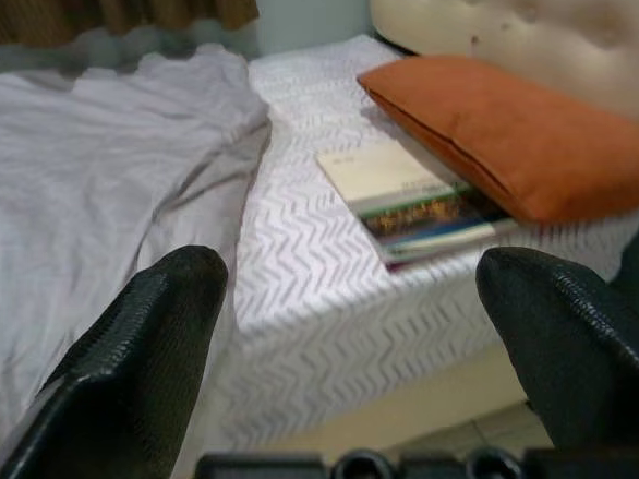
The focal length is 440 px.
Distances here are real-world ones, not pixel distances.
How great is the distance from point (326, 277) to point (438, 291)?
0.139m

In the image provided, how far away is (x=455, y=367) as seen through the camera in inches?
24.22

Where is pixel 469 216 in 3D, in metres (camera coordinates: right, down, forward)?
(0.196, -0.030, 0.570)

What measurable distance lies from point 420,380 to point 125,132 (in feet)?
2.231

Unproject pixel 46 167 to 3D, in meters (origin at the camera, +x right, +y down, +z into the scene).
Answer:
(-0.457, -0.120, 0.732)

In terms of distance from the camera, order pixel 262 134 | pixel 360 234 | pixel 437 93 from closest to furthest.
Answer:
pixel 360 234 < pixel 437 93 < pixel 262 134

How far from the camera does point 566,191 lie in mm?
468

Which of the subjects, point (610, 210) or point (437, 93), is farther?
point (437, 93)

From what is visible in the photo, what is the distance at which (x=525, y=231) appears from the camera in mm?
554

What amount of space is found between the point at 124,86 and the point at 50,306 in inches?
26.68

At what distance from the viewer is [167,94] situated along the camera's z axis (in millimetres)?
936

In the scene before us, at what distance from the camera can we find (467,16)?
32.93 inches

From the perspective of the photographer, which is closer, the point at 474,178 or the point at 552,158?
the point at 552,158

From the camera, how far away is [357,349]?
1.740 feet

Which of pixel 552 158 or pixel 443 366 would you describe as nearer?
pixel 552 158

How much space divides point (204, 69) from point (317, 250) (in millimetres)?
701

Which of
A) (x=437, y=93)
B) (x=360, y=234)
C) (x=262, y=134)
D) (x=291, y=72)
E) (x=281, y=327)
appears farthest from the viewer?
(x=291, y=72)

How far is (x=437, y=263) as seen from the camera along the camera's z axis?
20.89 inches

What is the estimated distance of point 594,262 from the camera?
0.613 m

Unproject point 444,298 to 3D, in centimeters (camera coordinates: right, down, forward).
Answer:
(15.4, 7.3, 53.9)

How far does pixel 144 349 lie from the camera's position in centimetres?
6.4

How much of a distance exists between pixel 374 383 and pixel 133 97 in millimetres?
772

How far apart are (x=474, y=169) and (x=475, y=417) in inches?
16.51
